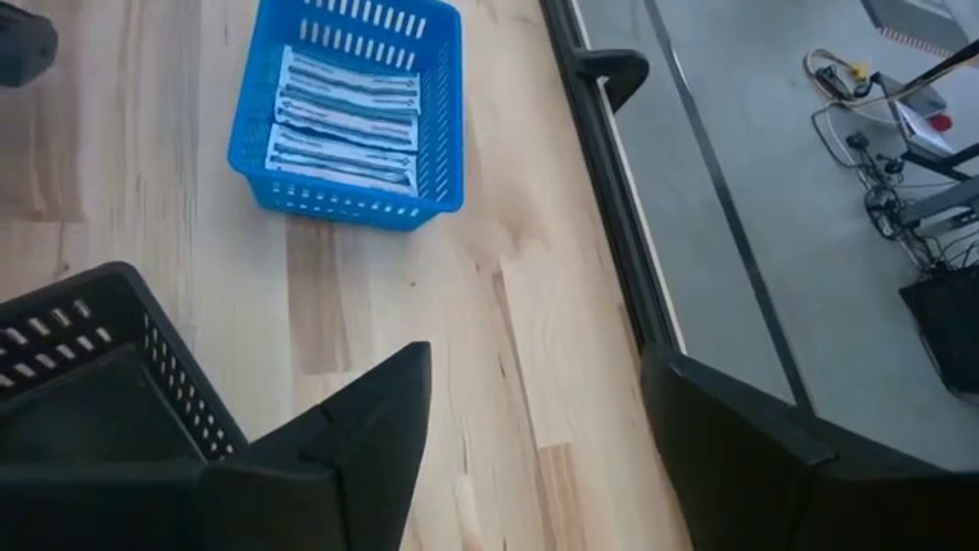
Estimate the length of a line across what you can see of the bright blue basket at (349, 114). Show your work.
True size: about 11.9 cm
Edges: (236, 115), (462, 115)
Size in the image = 462 - 236 = 226 px
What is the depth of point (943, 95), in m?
2.609
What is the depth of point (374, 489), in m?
0.070
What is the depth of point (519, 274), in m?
0.331
